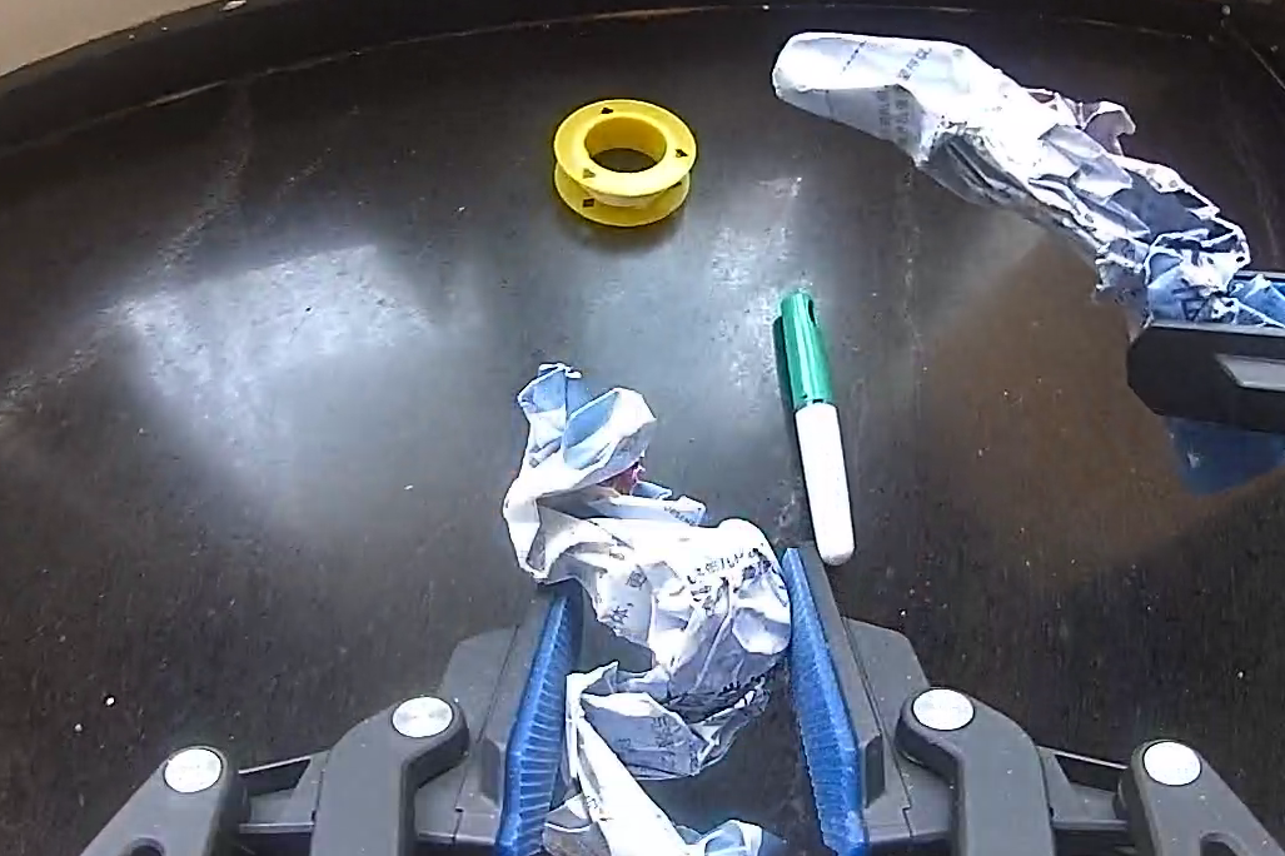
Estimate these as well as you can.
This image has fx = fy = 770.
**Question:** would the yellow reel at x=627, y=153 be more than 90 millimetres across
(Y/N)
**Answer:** N.

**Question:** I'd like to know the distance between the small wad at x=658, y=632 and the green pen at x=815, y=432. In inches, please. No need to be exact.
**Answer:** 6 inches.

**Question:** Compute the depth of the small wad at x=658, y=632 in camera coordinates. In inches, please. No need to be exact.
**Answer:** 4 inches.

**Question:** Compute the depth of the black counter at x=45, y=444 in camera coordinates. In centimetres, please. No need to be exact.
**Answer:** 22 centimetres.

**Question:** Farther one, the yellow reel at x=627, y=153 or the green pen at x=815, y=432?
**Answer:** The yellow reel.

